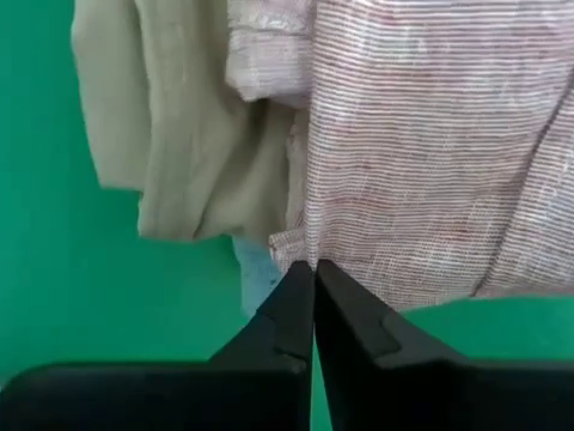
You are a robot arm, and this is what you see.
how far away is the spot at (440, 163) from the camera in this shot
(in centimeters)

10.2 cm

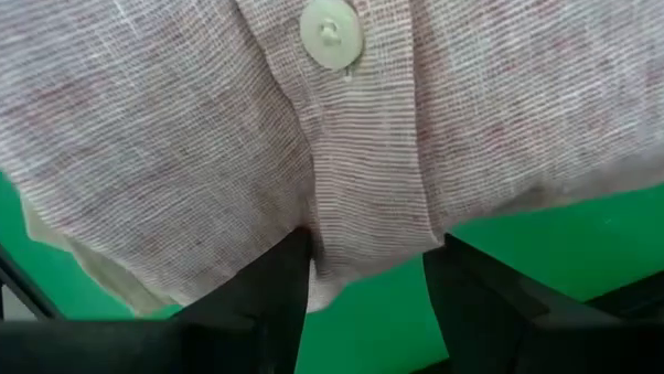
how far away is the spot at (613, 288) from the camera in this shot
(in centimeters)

23.0 cm

